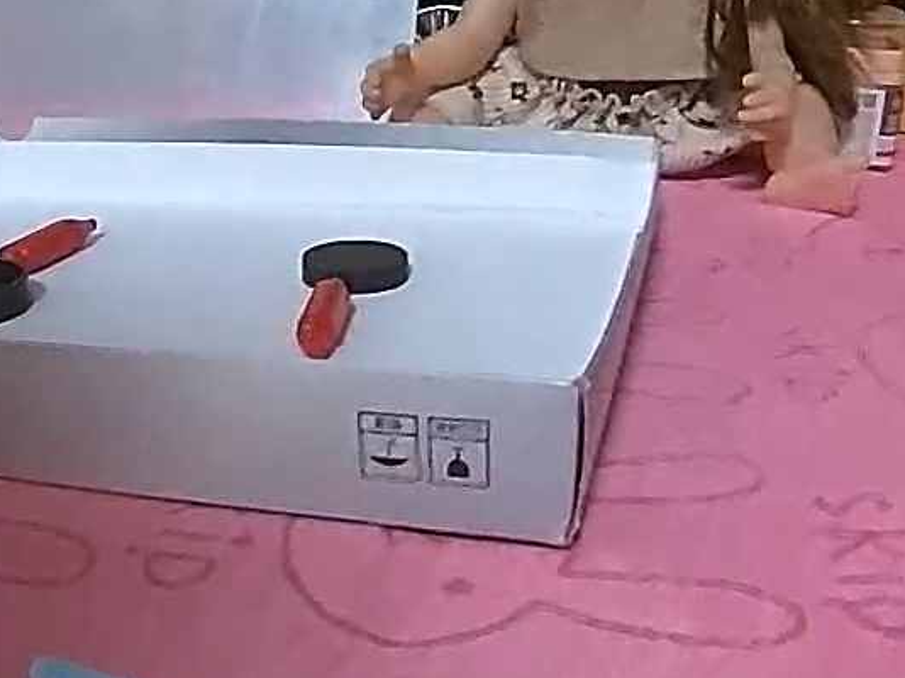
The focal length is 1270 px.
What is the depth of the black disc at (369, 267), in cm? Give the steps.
Real size ≈ 3.5 cm
Opposite edges: (300, 267), (409, 267)
Apparent size = 409 - 300 = 109 px
Distance = focal length * real size / apparent size = 1270 * 3.5 / 109 = 40.8 cm
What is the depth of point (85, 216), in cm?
47.1
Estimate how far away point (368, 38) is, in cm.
56.2
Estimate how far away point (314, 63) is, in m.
0.566
